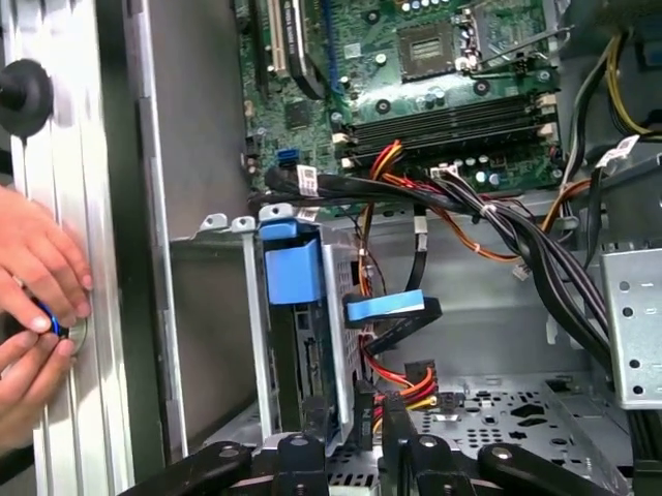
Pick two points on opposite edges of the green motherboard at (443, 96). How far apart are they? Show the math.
Real span ≈ 24.1 cm
Edge pixels: (244, 96), (552, 96)
Apparent span = 552 − 244 = 308 px
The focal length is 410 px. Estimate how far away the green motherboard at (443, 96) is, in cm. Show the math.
Depth = focal length × real span / apparent span = 410 × 24.1 / 308 = 32.1 cm
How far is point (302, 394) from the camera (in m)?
0.200
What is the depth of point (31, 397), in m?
0.370
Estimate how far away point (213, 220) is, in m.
0.207
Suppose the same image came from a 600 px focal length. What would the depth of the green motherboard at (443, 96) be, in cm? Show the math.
Depth = focal length × real span / apparent span = 600 × 24.1 / 308 = 46.9 cm
